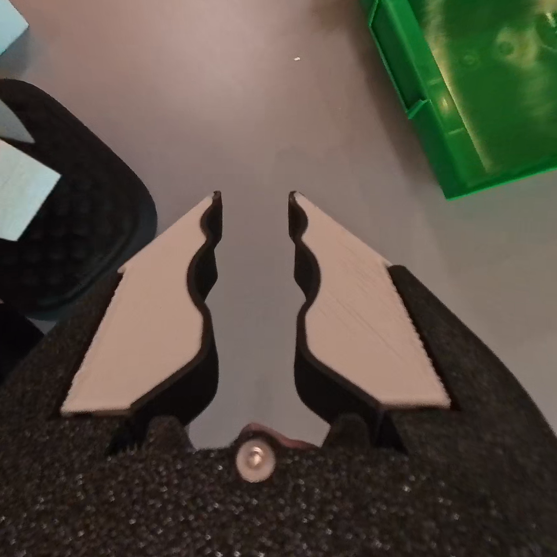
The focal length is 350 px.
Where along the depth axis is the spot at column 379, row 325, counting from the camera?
0.082 m
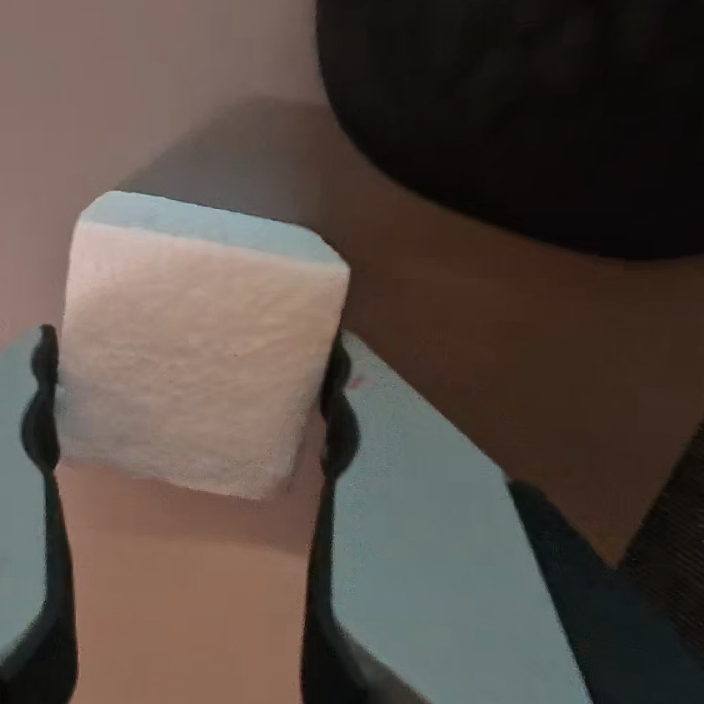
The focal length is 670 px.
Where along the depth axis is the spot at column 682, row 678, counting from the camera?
0.075 m
